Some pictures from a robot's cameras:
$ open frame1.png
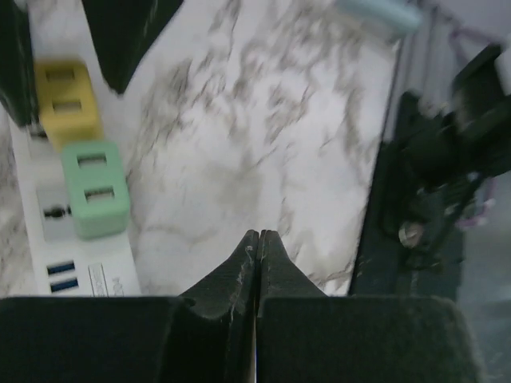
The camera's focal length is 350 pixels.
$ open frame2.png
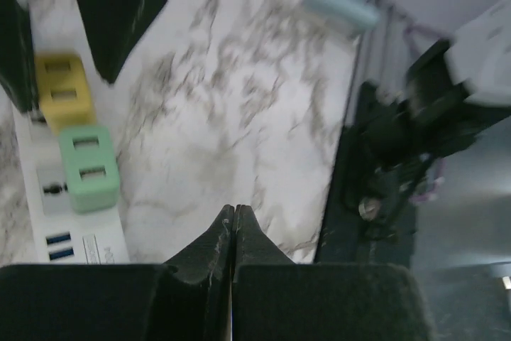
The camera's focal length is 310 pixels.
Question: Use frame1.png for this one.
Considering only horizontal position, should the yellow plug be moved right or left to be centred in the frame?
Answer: Right.

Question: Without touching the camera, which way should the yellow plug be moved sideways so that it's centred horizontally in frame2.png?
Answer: Right.

